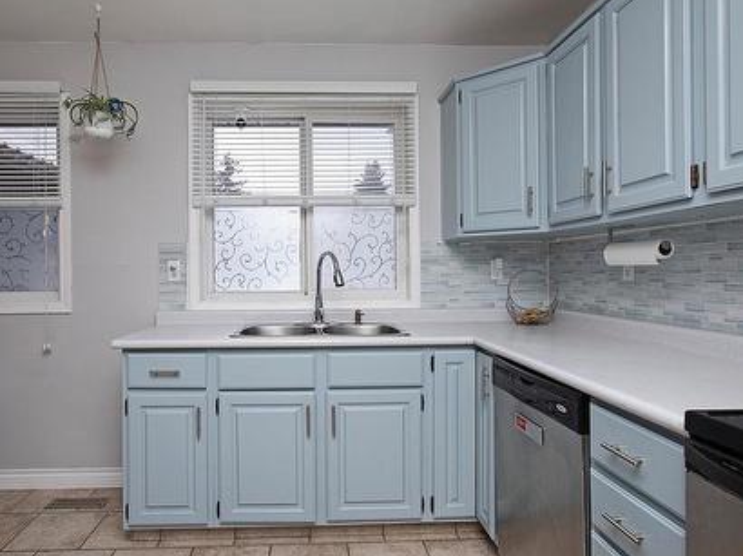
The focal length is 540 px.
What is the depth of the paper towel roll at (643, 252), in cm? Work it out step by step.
Endpoints: (602, 255), (675, 251)
Physical size ≈ 26.4 cm
Size in the image = √((675 − 602)² + (255 − 251)²) = 73 px
Depth = focal length × physical size ÷ size in the image = 540 × 26.4 ÷ 73 = 195.3 cm
